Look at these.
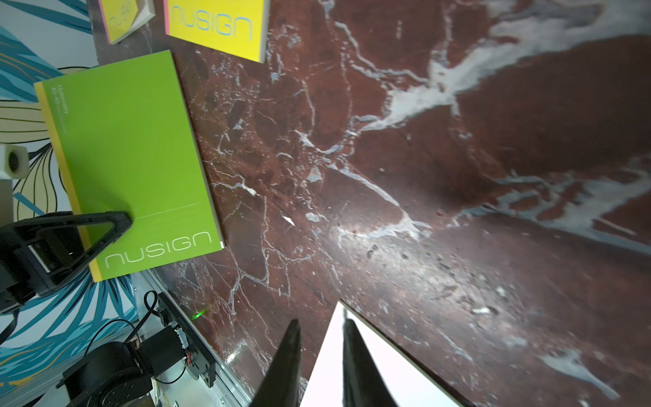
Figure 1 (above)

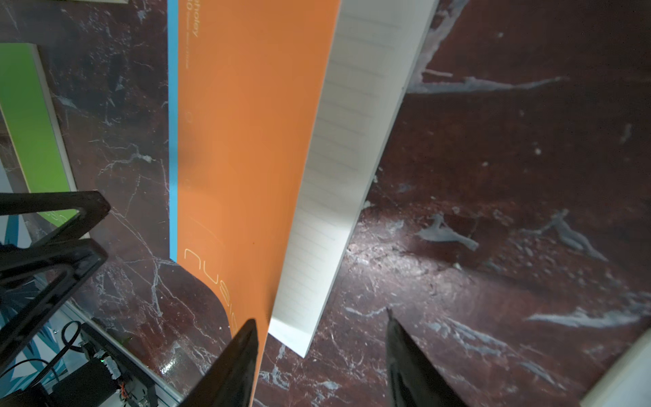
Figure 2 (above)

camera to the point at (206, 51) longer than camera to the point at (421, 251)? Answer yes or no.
yes

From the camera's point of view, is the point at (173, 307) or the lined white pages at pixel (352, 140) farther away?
point at (173, 307)

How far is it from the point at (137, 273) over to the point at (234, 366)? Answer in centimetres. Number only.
27.6

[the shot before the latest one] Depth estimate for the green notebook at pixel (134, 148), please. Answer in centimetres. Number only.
25.3

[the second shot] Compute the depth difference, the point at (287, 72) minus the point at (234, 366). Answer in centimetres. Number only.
5.3

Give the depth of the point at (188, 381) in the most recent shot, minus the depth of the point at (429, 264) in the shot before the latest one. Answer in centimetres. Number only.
15.2

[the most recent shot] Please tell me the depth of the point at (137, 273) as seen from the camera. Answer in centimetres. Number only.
26.8

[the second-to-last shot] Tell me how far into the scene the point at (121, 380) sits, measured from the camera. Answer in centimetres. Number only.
34.4

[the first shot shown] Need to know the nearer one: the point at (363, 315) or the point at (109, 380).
point at (363, 315)

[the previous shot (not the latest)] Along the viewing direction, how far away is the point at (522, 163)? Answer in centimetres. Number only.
10.0

